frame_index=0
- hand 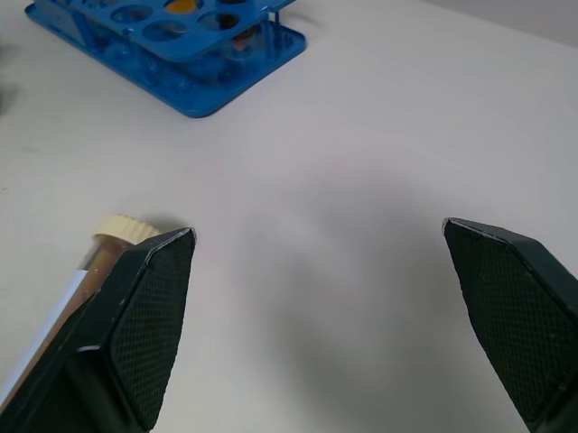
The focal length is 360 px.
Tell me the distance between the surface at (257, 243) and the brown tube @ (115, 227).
Around 6.7 cm.
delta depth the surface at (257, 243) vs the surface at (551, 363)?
Roughly 12.2 cm farther from the camera.
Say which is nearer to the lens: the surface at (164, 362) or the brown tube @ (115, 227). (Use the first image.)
That's the surface at (164, 362).
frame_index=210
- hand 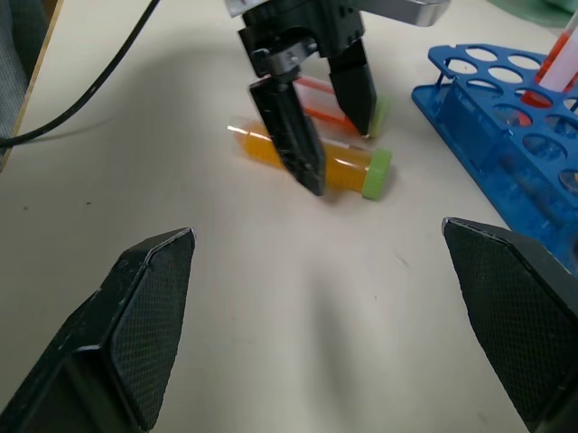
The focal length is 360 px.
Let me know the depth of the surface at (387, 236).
Roughly 22.1 cm from the viewpoint.
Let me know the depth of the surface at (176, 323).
Around 8.2 cm.
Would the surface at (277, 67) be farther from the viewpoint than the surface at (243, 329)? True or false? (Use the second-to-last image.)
True
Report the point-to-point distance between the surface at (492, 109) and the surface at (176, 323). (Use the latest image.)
Close to 25.8 cm.
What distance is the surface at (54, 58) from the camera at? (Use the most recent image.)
I'd estimate 33.0 cm.
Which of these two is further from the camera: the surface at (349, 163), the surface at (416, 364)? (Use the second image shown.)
I think the surface at (349, 163).
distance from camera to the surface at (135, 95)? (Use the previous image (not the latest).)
It's roughly 26.7 cm from the lens.
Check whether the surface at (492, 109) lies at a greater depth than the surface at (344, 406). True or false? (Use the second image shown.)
True
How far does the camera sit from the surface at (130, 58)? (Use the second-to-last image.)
Looks like 27.7 cm.
